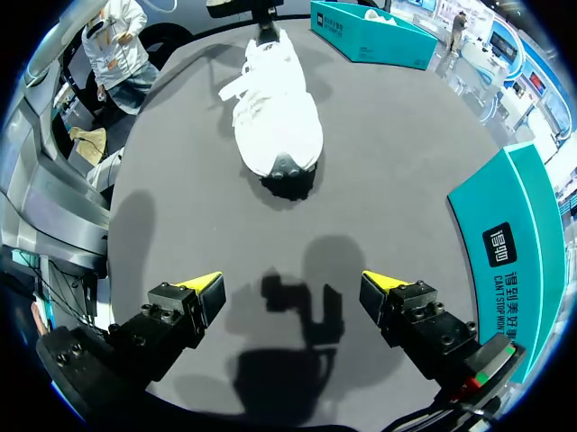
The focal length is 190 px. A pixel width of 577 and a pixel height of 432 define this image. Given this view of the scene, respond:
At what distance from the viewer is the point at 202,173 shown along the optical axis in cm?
27.0

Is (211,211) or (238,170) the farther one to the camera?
(238,170)

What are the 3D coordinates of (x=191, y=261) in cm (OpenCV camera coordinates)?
(-13.4, 7.2, 22.1)

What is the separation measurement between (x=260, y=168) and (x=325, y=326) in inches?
7.61

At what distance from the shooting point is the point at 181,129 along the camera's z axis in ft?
1.030

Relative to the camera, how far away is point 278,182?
0.846 ft

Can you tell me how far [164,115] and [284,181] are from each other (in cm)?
35.5

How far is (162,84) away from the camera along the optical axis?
1.359 ft

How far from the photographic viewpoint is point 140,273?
0.701 ft

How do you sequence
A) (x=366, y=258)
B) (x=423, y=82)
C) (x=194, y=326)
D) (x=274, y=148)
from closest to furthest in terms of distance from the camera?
1. (x=194, y=326)
2. (x=274, y=148)
3. (x=366, y=258)
4. (x=423, y=82)

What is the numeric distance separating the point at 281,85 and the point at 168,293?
0.226 metres

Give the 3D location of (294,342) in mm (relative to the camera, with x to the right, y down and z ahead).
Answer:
(2, 158, 182)

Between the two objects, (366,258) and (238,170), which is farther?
(238,170)

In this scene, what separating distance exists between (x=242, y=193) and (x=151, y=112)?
39.7 centimetres

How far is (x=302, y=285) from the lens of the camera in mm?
208

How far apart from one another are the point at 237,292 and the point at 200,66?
632 mm

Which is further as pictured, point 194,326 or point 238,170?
point 238,170

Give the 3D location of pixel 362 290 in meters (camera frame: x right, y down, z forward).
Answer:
(0.045, 0.053, 0.107)

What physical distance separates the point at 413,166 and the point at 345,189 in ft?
0.427

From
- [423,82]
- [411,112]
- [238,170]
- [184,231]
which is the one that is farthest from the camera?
[423,82]

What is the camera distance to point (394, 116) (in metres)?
0.302

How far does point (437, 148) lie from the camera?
273 mm

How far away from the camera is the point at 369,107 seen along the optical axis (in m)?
0.310
